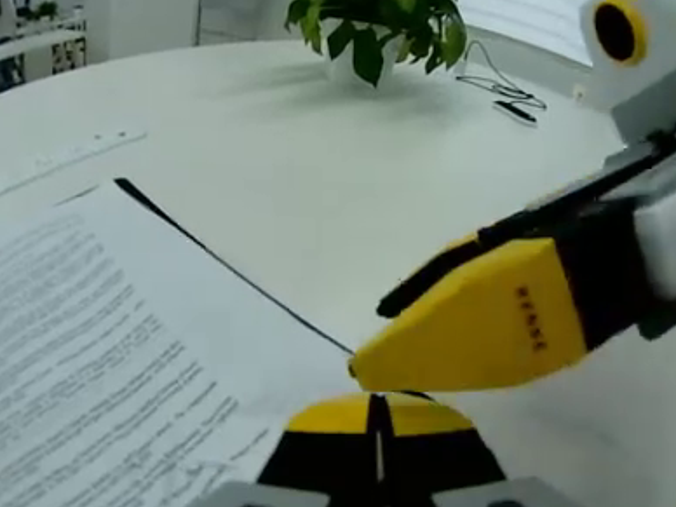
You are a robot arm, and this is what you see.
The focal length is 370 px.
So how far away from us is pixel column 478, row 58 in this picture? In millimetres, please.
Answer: 1858mm
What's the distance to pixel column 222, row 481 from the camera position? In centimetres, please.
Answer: 11.6cm
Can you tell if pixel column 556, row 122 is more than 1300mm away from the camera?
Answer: nope
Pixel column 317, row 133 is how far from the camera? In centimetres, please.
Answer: 42.9cm
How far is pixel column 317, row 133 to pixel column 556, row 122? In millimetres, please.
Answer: 676mm
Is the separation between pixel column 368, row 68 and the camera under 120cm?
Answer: yep
